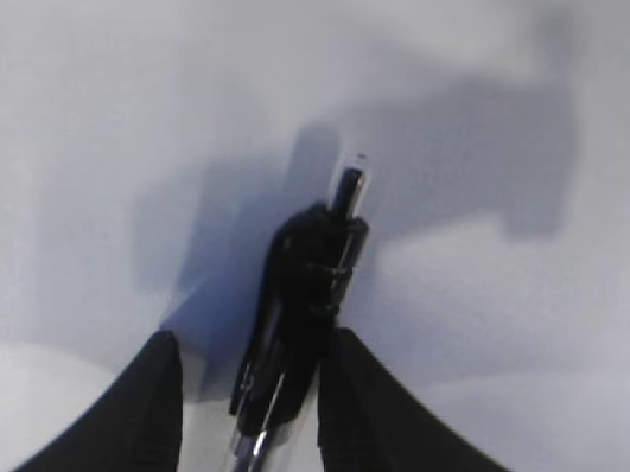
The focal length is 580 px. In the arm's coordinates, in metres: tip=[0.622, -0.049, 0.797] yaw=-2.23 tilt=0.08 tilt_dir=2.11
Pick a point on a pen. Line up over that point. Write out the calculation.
Pen: at (315, 250)
Spot straight below the gripper: (246, 347)
Gap right in the image ≈ 0.012 m
Gap up in the image ≈ 0.027 m
Image right, in the arm's axes = (cos(yaw), sin(yaw)) = (cos(-2.23), sin(-2.23)) = (-0.612, -0.790)
Image up, in the arm's axes = (-sin(yaw), cos(yaw)) = (0.790, -0.612)
Move = gap right × image right + gap up × image up = 0.012 × (-0.612, -0.790) + 0.027 × (0.790, -0.612) = (0.014, -0.026) m
Goal = tip + move = (0.622, -0.049) + (0.014, -0.026) = (0.636, -0.075) m
Length of the move = √(0.014² + (-0.026)²) = 0.030 m
Lined up already (within 0.02 m)? 0.030 ≥ 0.02, so no
